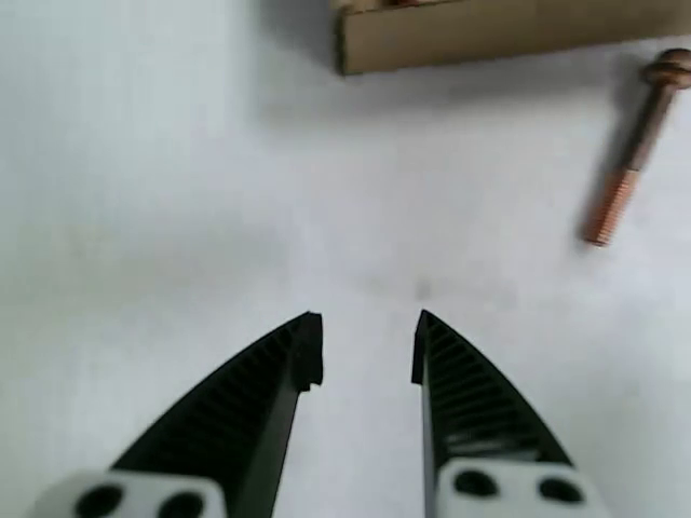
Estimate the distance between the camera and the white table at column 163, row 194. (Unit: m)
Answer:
about 0.199 meters
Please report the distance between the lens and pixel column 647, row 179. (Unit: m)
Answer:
about 0.194 meters
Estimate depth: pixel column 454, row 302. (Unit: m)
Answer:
about 0.194 meters
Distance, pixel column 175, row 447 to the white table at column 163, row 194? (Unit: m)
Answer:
about 0.135 meters
